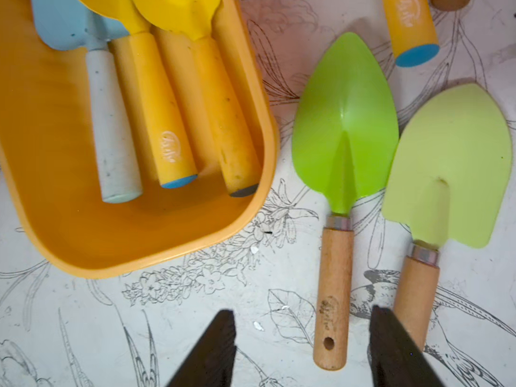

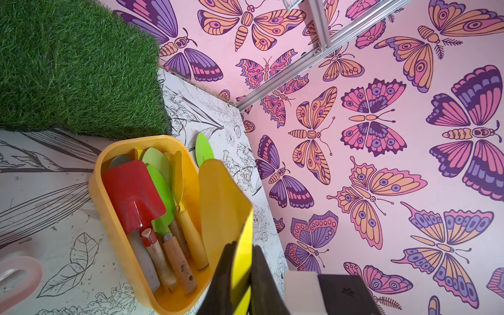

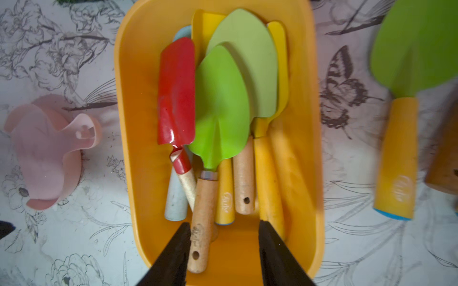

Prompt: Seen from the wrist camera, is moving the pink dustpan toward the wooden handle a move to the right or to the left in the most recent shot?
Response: right

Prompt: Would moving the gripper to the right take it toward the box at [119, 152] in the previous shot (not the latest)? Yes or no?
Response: No

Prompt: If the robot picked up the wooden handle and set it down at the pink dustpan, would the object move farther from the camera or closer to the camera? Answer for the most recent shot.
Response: farther

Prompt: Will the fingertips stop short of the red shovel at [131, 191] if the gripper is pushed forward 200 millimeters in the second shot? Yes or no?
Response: No

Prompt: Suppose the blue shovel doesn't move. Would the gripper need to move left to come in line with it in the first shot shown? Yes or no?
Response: Yes

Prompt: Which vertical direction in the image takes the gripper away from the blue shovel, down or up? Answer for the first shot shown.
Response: down

